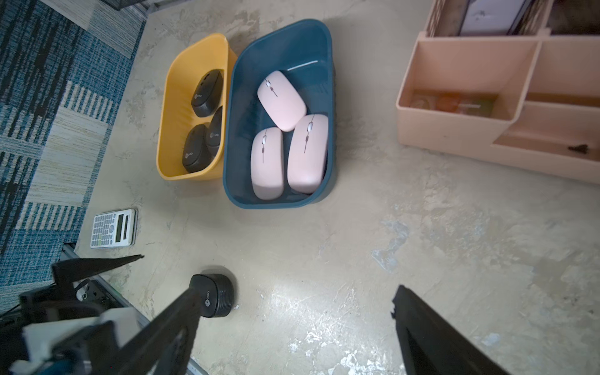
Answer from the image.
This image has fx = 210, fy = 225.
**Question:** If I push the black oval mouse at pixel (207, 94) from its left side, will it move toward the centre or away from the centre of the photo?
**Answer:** toward the centre

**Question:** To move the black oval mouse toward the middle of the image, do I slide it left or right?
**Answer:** right

